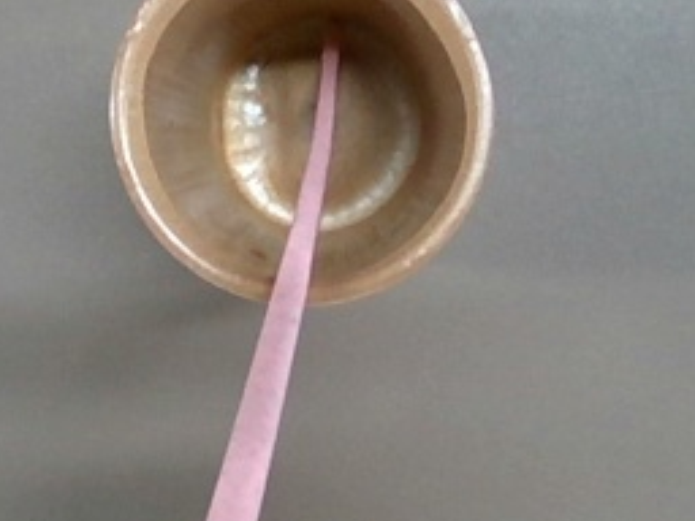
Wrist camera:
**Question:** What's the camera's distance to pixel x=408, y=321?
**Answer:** 348 millimetres

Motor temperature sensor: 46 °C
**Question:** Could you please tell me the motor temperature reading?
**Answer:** 46 °C

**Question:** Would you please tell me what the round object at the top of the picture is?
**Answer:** It looks like a glossy brown cup, seen from above.

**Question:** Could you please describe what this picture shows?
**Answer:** A round, glossy brown cup-like container is seen from above on a plain grey surface, with a long pink strip or stick reaching into it from the bottom of the picture.

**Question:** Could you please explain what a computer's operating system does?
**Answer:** It manages the computer's hardware and lets other programs run on it.

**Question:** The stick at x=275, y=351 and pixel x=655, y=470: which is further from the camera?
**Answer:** pixel x=655, y=470

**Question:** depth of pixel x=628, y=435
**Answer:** 351 millimetres

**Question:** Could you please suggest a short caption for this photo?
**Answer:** Pink stick in a brown cup

